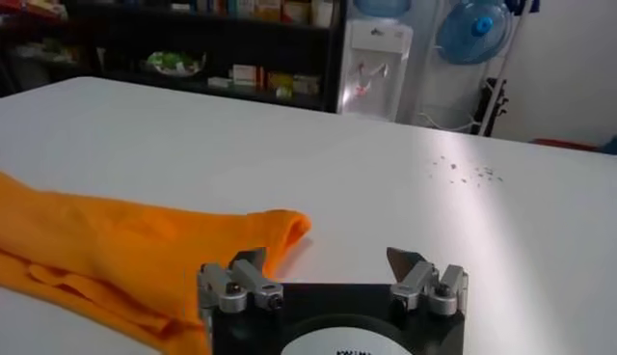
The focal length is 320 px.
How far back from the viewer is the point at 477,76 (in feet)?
5.632

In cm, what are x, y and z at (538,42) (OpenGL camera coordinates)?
(116.5, 69.9, -161.0)

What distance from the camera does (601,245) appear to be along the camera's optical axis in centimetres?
37.0

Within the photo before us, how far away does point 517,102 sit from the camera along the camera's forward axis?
177.6 cm

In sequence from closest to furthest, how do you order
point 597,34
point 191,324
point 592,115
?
point 191,324 → point 597,34 → point 592,115

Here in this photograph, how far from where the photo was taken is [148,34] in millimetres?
2009

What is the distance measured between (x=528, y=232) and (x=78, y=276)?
1.586ft

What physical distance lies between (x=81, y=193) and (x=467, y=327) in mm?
446

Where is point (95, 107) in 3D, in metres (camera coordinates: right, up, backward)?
(-0.427, 0.141, -0.617)

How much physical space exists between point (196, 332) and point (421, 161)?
0.412m

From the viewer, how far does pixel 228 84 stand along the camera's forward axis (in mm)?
1867

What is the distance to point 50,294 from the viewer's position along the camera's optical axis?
261 mm

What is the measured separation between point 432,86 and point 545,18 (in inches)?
23.30

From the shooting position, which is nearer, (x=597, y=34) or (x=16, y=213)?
(x=16, y=213)

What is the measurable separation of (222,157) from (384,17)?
1.293 metres

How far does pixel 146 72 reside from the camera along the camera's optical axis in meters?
1.924

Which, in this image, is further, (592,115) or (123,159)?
(592,115)

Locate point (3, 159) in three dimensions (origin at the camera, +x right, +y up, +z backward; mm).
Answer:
(-432, 27, -438)

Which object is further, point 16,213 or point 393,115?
point 393,115

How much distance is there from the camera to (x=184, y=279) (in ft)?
0.919

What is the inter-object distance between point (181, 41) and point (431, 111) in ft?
5.273

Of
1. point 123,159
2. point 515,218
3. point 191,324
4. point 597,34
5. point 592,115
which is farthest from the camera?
point 592,115

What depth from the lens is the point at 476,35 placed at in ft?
4.084
